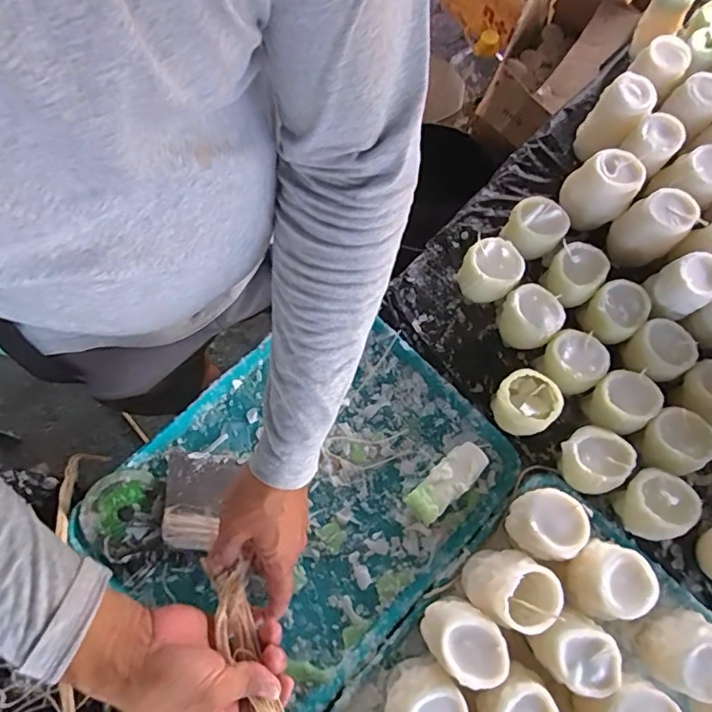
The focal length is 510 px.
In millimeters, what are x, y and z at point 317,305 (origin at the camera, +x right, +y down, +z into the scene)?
(-29, -37, 379)

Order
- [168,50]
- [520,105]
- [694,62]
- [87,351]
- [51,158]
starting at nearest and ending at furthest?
[168,50], [51,158], [87,351], [694,62], [520,105]

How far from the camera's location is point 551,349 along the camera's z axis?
0.612m

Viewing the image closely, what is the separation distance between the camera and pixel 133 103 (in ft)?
0.690

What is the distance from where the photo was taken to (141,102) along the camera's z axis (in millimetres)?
212

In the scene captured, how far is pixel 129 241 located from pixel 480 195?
553 mm

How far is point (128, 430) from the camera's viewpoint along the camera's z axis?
1.279 meters

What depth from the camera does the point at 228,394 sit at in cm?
64.0

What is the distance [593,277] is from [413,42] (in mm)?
434

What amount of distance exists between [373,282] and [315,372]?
0.267 ft

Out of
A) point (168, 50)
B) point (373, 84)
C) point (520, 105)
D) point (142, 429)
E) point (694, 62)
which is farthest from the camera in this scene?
point (142, 429)

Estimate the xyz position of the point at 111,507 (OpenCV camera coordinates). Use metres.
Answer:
(-0.277, 0.172, 0.581)

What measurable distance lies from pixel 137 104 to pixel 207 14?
0.148 feet

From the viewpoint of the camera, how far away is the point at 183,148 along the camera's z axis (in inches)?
10.74

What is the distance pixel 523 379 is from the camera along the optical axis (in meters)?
0.613

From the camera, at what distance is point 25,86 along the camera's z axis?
18.3 cm

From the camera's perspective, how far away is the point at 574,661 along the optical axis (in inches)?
19.13

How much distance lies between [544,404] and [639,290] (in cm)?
18.8

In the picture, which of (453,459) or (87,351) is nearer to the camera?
(87,351)

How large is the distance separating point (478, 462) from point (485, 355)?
149 mm

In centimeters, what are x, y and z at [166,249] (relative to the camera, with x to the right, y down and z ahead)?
(-11.7, -6.6, 31.7)

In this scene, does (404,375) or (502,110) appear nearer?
(404,375)

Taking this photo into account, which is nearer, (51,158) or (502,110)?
(51,158)
